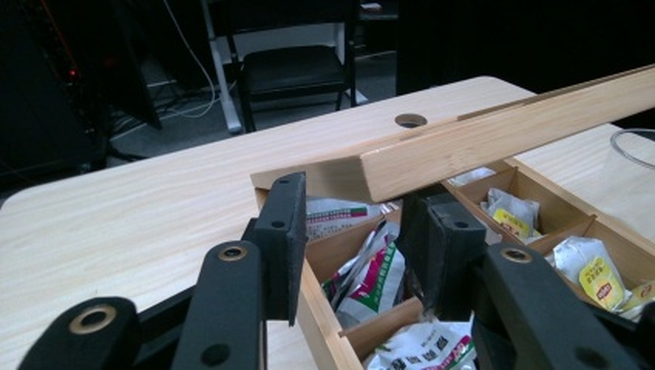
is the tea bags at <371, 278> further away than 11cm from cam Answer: yes
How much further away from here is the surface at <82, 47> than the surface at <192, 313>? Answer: The difference in camera distance, the surface at <82, 47> minus the surface at <192, 313>, is 160.2cm.
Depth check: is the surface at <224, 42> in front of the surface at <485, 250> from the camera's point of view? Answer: no
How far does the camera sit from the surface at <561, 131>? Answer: The distance from the camera to the surface at <561, 131> is 10.4cm.
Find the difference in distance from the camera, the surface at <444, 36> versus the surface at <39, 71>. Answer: Measured from the camera, the surface at <444, 36> sits behind the surface at <39, 71> by 37.5cm.
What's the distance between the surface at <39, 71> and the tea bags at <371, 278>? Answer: The distance of the surface at <39, 71> from the tea bags at <371, 278> is about 152.5cm.
